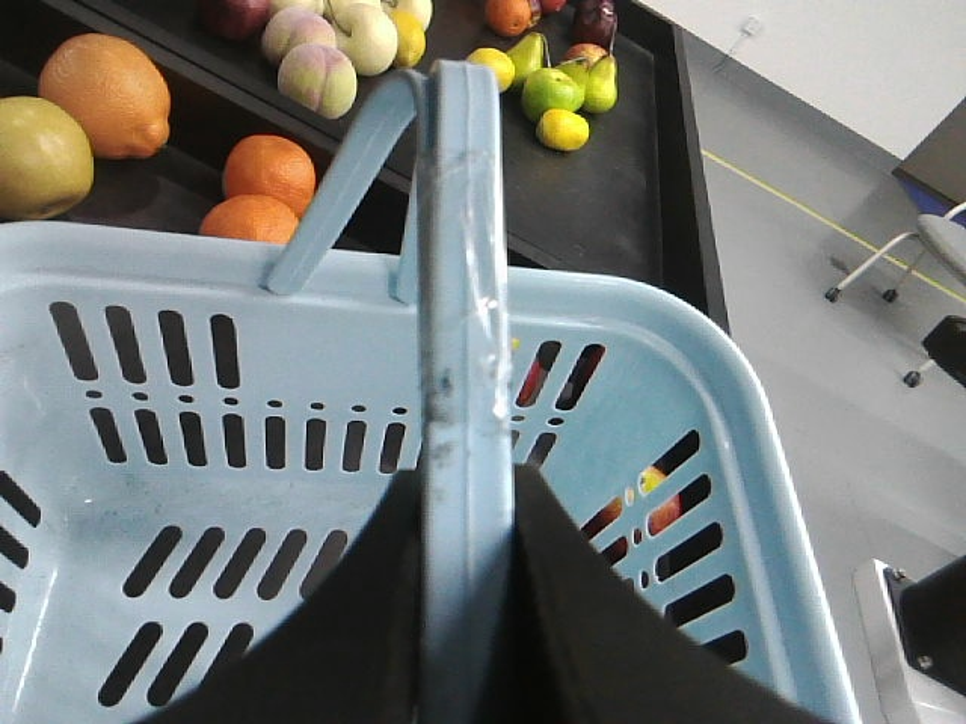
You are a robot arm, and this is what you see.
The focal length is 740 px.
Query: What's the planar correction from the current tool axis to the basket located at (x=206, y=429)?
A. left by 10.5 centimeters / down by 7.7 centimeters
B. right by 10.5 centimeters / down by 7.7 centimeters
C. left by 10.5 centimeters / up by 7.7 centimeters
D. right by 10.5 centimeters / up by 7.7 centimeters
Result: A
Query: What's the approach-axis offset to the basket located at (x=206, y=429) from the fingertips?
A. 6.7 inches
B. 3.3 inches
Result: A
